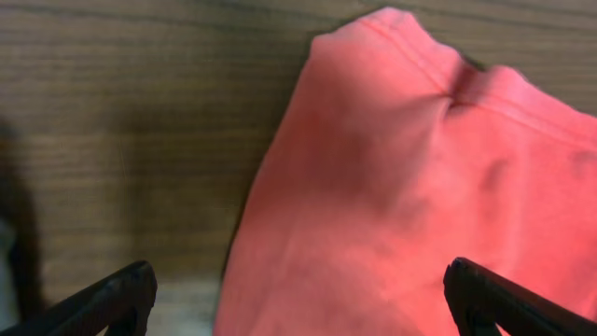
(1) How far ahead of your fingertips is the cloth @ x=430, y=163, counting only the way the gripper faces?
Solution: 78mm
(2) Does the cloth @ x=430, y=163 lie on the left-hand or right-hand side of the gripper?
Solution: right
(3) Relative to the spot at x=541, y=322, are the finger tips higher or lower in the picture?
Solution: higher
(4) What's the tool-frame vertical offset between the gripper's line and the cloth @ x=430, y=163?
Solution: 2mm up
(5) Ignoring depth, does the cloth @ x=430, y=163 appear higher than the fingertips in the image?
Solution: yes
